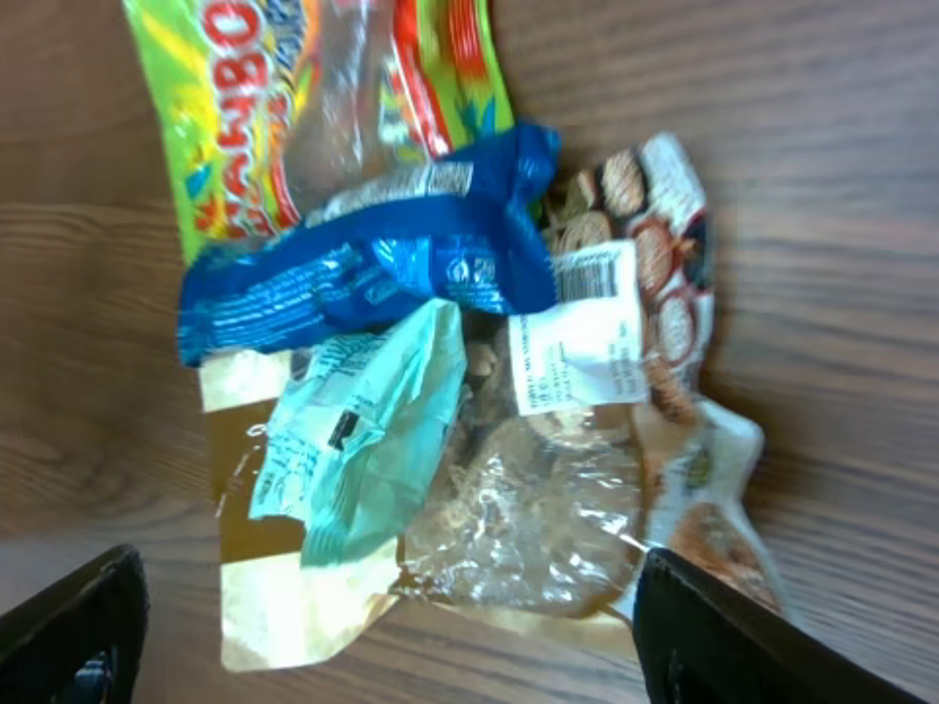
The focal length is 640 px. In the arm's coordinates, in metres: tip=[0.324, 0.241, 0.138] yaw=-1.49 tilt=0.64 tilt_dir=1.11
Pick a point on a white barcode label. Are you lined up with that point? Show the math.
White barcode label: at (578, 370)
Spot straight below the gripper: (589, 432)
Gap right in the image ≈ -0.005 m
Gap up in the image ≈ 0.018 m
Image right, in the arm's axes = (cos(yaw), sin(yaw)) = (cos(-1.49), sin(-1.49)) = (0.081, -0.997)
Image up, in the arm's axes = (-sin(yaw), cos(yaw)) = (0.997, 0.081)
Move = gap right * image right + gap up * image up = -0.005 * (0.081, -0.997) + 0.018 * (0.997, 0.081) = (0.018, 0.006) m
Target = tip + move = (0.324, 0.241) + (0.018, 0.006) = (0.342, 0.247) m
Length of the move = sqrt(0.018^2 + 0.006^2) = 0.019 m
Lined up (within 0.02 m)? 0.019 < 0.02, so yes
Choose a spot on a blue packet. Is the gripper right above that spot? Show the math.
Blue packet: at (425, 235)
Spot straight below the gripper: (589, 432)
Gap right in the image ≈ -0.041 m
Gap up in the image ≈ 0.058 m
Image right, in the arm's axes = (cos(yaw), sin(yaw)) = (cos(-1.49), sin(-1.49)) = (0.081, -0.997)
Image up, in the arm's axes = (-sin(yaw), cos(yaw)) = (0.997, 0.081)
Move = gap right * image right + gap up * image up = -0.041 * (0.081, -0.997) + 0.058 * (0.997, 0.081) = (0.055, 0.046) m
Target = tip + move = (0.324, 0.241) + (0.055, 0.046) = (0.379, 0.287) m
Length of the move = sqrt(0.055^2 + 0.046^2) = 0.072 m
Lined up (within 0.02 m)? 0.072 >= 0.02, so no
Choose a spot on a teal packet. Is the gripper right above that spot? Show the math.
Teal packet: at (360, 421)
Spot straight below the gripper: (589, 432)
Gap right in the image ≈ -0.049 m
Gap up in the image ≈ 0.007 m
Image right, in the arm's axes = (cos(yaw), sin(yaw)) = (cos(-1.49), sin(-1.49)) = (0.081, -0.997)
Image up, in the arm's axes = (-sin(yaw), cos(yaw)) = (0.997, 0.081)
Move = gap right * image right + gap up * image up = -0.049 * (0.081, -0.997) + 0.007 * (0.997, 0.081) = (0.003, 0.049) m
Target = tip + move = (0.324, 0.241) + (0.003, 0.049) = (0.327, 0.290) m
Length of the move = sqrt(0.003^2 + 0.049^2) = 0.049 m
Lined up (within 0.02 m)? 0.049 >= 0.02, so no
